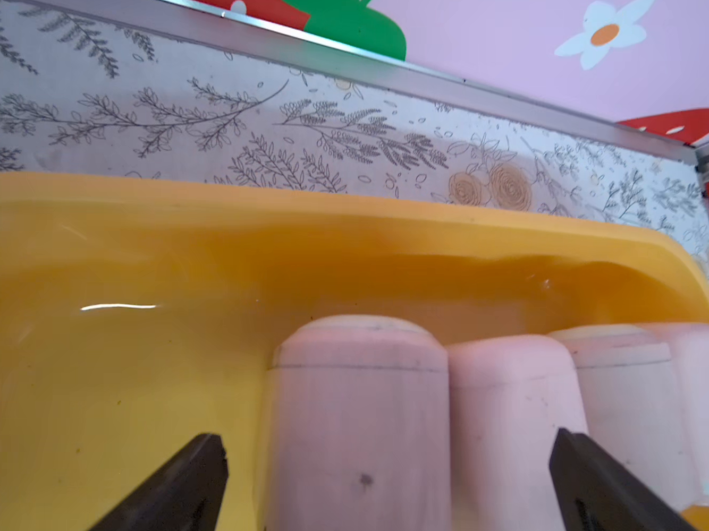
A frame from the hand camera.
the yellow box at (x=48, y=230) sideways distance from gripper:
left: 10 cm
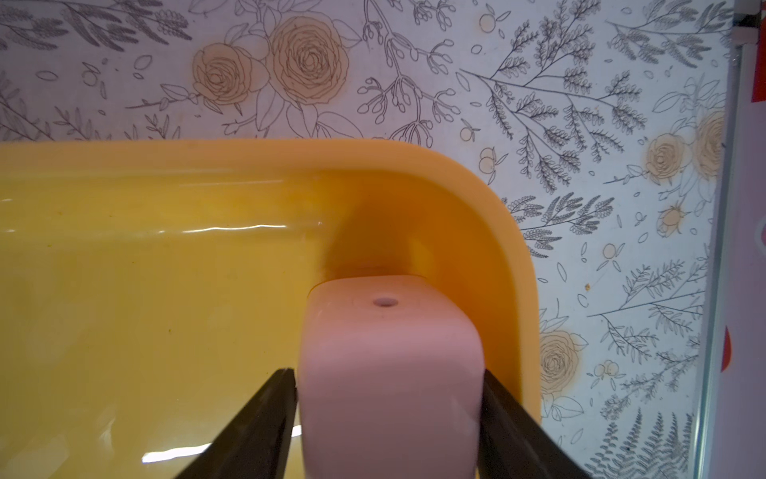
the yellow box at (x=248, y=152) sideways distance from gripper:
left: 3 cm
